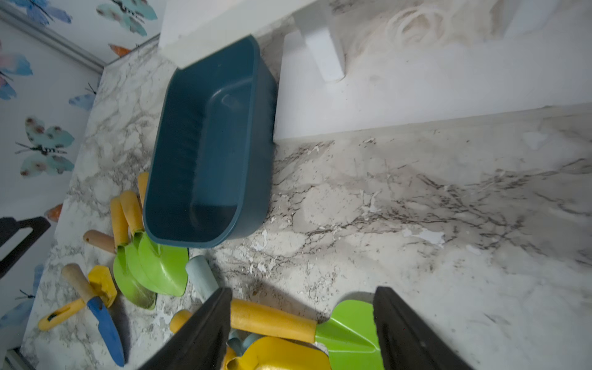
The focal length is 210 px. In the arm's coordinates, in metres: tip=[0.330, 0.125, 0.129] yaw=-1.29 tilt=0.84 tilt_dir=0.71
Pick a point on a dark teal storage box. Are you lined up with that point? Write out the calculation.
Dark teal storage box: at (208, 144)
Where the gripper would land if lowered vertically: (351, 274)
Gap right in the image ≈ -0.215 m
Gap up in the image ≈ 0.171 m
Image right, in the arm's axes = (cos(yaw), sin(yaw)) = (cos(-1.29), sin(-1.29)) = (0.277, -0.961)
Image up, in the arm's axes = (-sin(yaw), cos(yaw)) = (0.961, 0.277)
Move = gap right × image right + gap up × image up = -0.215 × (0.277, -0.961) + 0.171 × (0.961, 0.277) = (0.105, 0.254) m
Target = tip + move = (0.330, 0.125) + (0.105, 0.254) = (0.435, 0.379) m
Distance to move = √(0.105² + 0.254²) = 0.275 m
Lined up (within 0.02 m)? 0.275 ≥ 0.02, so no
